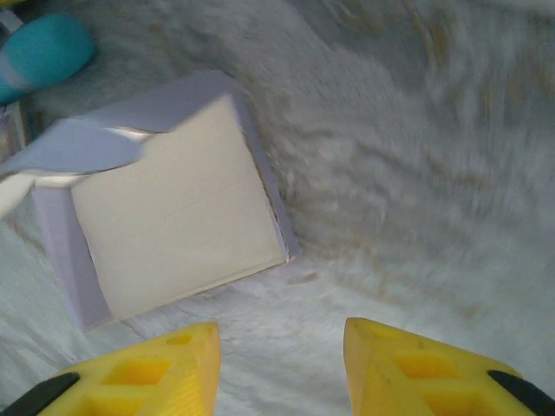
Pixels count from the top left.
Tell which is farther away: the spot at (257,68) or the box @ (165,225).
The box @ (165,225)
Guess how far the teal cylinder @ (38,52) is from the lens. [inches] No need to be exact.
10 inches
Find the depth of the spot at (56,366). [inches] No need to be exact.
13 inches
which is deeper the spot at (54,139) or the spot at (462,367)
The spot at (54,139)
